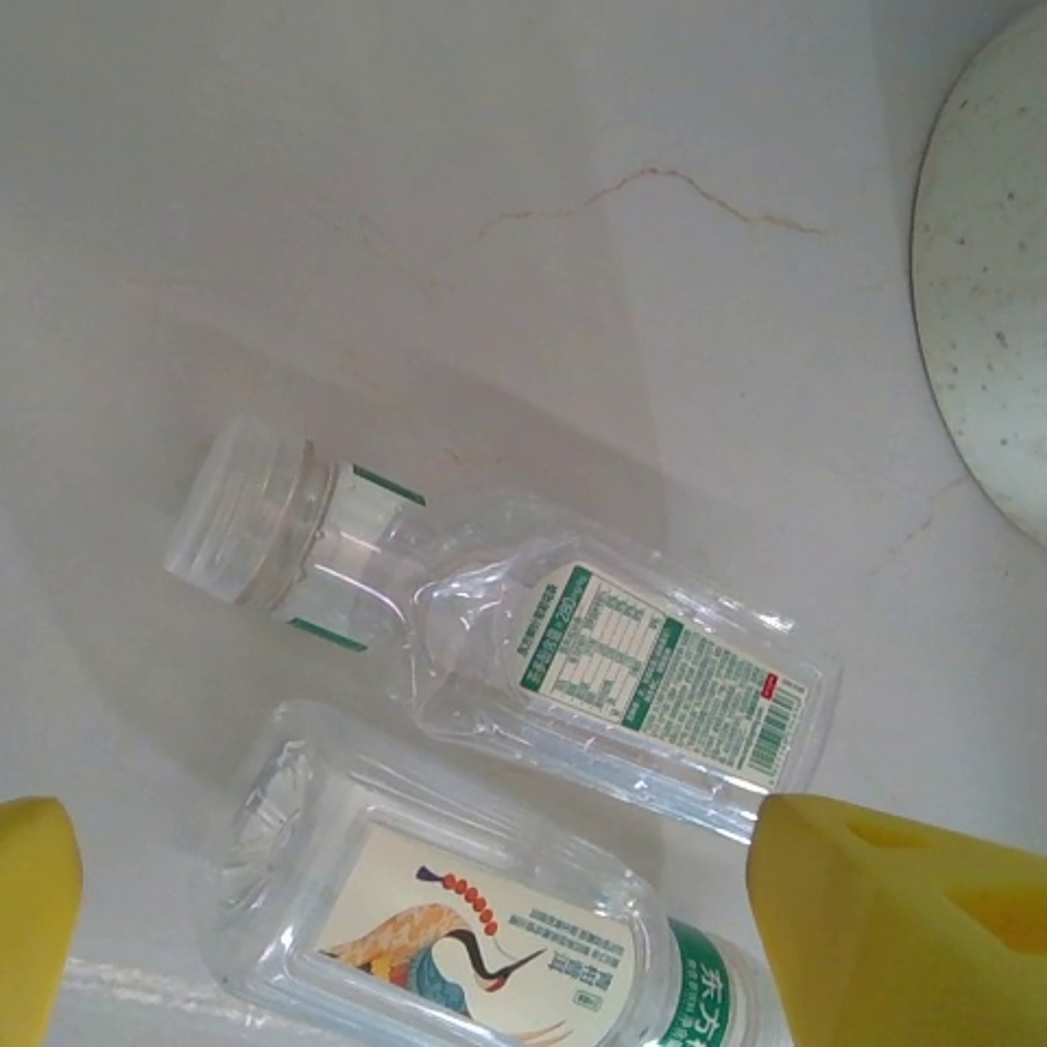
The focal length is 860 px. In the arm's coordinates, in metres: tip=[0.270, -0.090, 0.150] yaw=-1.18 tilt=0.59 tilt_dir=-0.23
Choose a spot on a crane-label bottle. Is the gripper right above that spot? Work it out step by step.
Crane-label bottle: pixel (461, 928)
Where the gripper would land: (221, 675)
Gap right in the picture ≈ 0.039 m
Gap up in the picture ≈ -0.046 m
Picture right, in the arm's axes = (cos(yaw), sin(yaw)) = (cos(-1.18), sin(-1.18)) = (0.381, -0.925)
Picture up, in the arm's axes = (-sin(yaw), cos(yaw)) = (0.925, 0.381)
Move = gap right × picture right + gap up × picture up = 0.039 × (0.381, -0.925) + (-0.046) × (0.925, 0.381) = (-0.028, -0.054) m
New position = tip + move = (0.270, -0.090) + (-0.028, -0.054) = (0.242, -0.144) m
Length of the move = √((-0.028)² + (-0.054)²) = 0.061 m
Lined up (within 0.02 m)? 0.061 ≥ 0.02, so no
